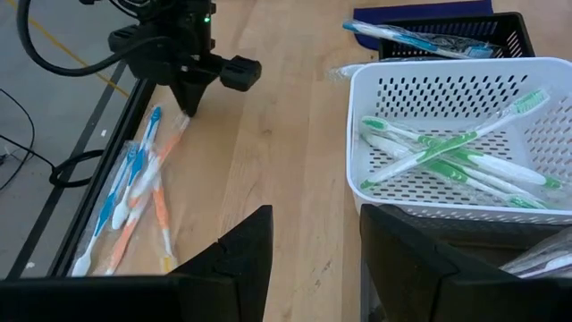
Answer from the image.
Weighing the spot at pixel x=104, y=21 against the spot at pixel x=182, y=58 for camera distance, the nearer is the spot at pixel x=182, y=58.
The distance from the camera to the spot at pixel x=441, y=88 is 0.296 metres.
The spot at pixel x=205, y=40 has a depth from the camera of 0.313 metres.
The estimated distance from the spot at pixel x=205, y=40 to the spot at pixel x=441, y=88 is 0.254 metres.
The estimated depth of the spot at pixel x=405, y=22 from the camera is 0.349 metres.
